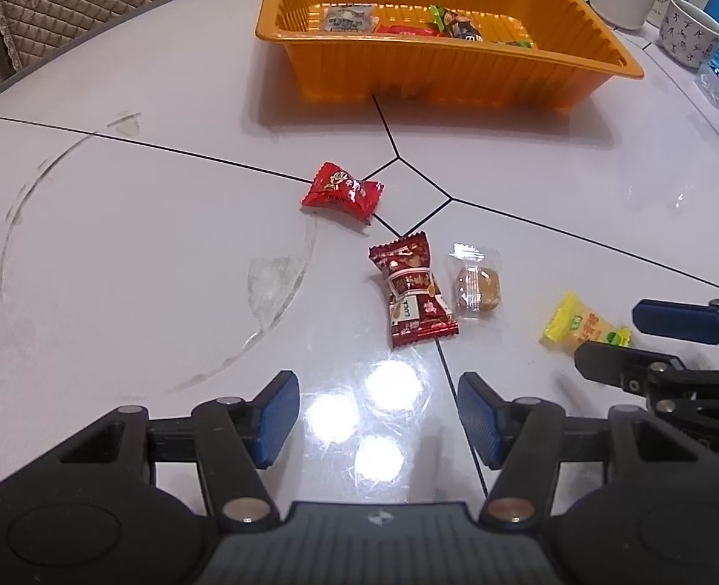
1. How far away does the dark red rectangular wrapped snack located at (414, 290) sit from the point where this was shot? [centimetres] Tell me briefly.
It's 22.0 centimeters away.
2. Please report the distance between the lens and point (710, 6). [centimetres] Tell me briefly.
Somewhere near 40.6 centimeters.
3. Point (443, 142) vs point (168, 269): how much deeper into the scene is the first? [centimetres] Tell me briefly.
Roughly 5.9 centimeters.
